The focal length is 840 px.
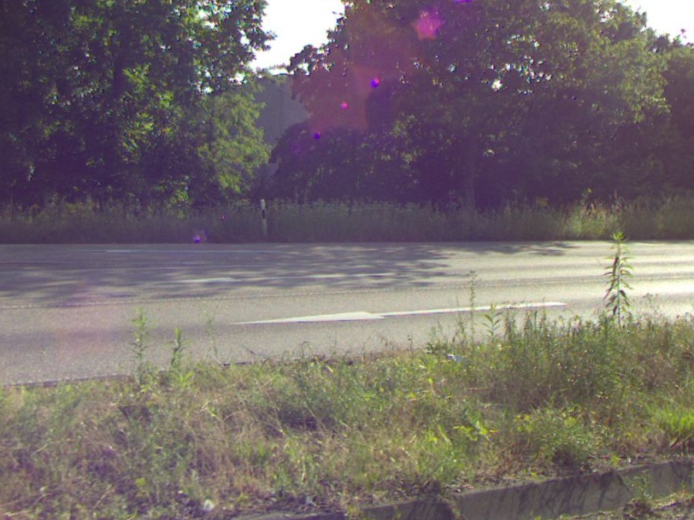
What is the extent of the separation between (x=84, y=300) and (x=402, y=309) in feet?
11.8

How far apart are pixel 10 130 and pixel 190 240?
8.37m

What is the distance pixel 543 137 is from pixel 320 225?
1598 centimetres

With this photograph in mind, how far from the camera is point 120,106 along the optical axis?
27.2 meters

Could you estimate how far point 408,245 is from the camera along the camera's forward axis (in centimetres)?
1873

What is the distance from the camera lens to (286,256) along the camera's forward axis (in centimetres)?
1531

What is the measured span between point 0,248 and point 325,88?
15740 millimetres

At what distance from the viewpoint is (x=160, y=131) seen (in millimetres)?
24873

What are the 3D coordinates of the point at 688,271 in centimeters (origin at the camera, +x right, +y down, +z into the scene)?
(577, 14, 1521)

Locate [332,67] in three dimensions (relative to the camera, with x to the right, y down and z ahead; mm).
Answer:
(-578, -7196, 32405)

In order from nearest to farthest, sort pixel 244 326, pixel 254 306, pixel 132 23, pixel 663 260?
1. pixel 244 326
2. pixel 254 306
3. pixel 663 260
4. pixel 132 23

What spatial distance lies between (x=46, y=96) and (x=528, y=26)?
16.7 metres

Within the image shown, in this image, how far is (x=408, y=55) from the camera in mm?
30444

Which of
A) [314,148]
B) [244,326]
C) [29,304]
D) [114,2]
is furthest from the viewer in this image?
[314,148]

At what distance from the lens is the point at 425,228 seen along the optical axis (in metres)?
23.4

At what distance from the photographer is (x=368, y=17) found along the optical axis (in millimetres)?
27234

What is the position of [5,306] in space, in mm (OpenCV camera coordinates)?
(-3702, 498, 8835)

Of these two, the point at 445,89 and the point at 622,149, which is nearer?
the point at 445,89

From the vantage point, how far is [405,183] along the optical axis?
110 ft

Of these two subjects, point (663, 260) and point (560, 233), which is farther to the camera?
point (560, 233)

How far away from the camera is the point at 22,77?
2321 cm

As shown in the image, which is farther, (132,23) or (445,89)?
(445,89)

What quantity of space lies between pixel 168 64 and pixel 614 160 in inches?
666
